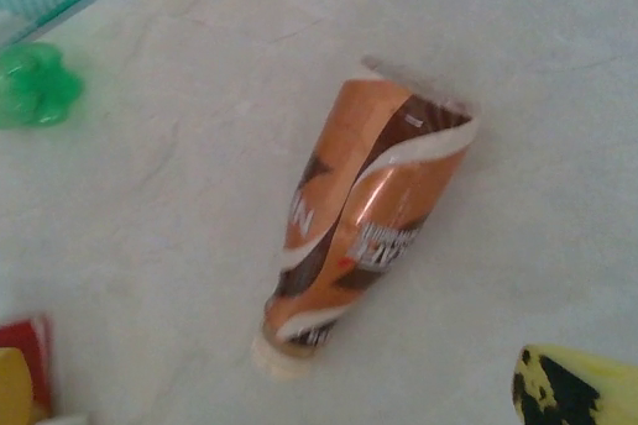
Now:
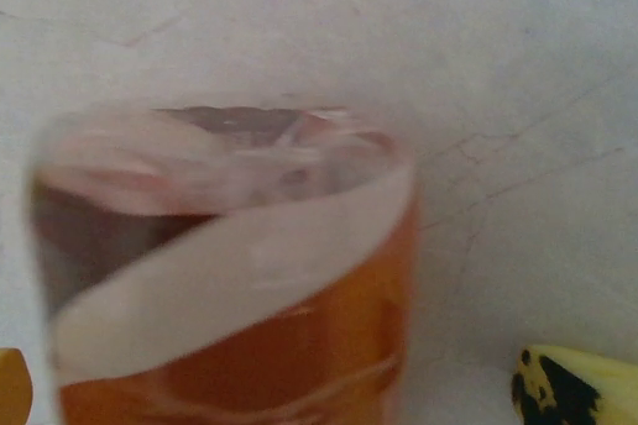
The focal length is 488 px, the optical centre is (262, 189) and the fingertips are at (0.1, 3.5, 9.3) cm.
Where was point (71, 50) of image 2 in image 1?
[238, 43]
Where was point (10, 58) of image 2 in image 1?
[202, 46]
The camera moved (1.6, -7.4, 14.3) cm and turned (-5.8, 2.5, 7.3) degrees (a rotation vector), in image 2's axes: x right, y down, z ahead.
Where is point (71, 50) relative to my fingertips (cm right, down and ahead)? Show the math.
Match in image 1: (238, 43)
Lens distortion: small
With the camera's turn undone = (238, 43) rotated by (5.8, -2.5, -7.3) degrees = (193, -7)
Parallax in x = 193 - 71 = 122 px
Pixels from centre = 193 - 262 = -69 px
Depth = (focal length · move right - pixels from centre · move ahead) / parallax = (488 · 1.6 - (-69) · 14.3) / 122 = (780.8 - (-986.7)) / 122 = 1767.5 / 122 = 14.5 cm
Right of the camera = (x - centre x) · depth / focal length = (71 - 262) · 14.5 / 488 = -5.7 cm
Down from the camera = (y - centre y) · depth / focal length = (50 - 189) · 14.5 / 488 = -4.1 cm
From the fingertips = (right, down, depth) - fingertips = (-5.7, -4.1, 14.5) - (0.1, 3.5, 9.3) = (-5.8, -7.6, 5.2) cm
Between the fingers? no
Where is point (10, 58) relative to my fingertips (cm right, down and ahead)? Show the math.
Match in image 1: (202, 46)
Lens distortion: small
With the camera's turn undone = (202, 46) rotated by (5.8, -2.5, -7.3) degrees = (156, 0)
Parallax in x = 156 - 10 = 146 px
Pixels from centre = 156 - 262 = -106 px
Depth = (focal length · move right - pixels from centre · move ahead) / parallax = (488 · 1.6 - (-106) · 14.3) / 146 = (780.8 - (-1515.8)) / 146 = 2296.6 / 146 = 15.7 cm
Right of the camera ≈ -8.2 cm
Down from the camera ≈ -4.3 cm
From the fingertips = (right, down, depth) - fingertips = (-8.2, -4.3, 15.7) - (0.1, 3.5, 9.3) = (-8.3, -7.8, 6.4) cm
Between the fingers? no
